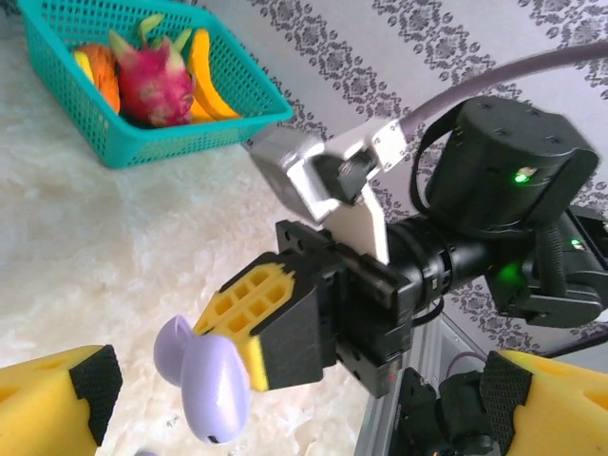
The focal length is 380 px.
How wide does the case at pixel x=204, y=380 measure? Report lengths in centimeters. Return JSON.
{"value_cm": 2.6}

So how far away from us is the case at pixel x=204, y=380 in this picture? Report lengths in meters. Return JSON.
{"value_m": 0.142}

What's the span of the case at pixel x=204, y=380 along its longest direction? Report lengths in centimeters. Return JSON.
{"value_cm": 5.6}

